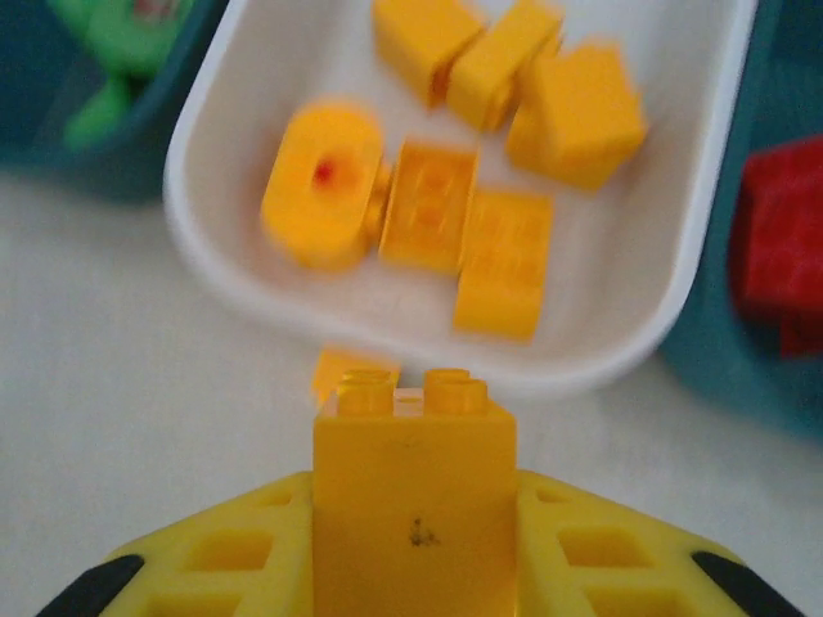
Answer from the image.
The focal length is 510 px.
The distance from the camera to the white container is 19.0 centimeters.
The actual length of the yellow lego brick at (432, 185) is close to 4.8 centimeters.
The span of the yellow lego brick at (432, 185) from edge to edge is 3.0 centimeters.
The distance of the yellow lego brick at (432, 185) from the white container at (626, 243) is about 7.7 centimeters.
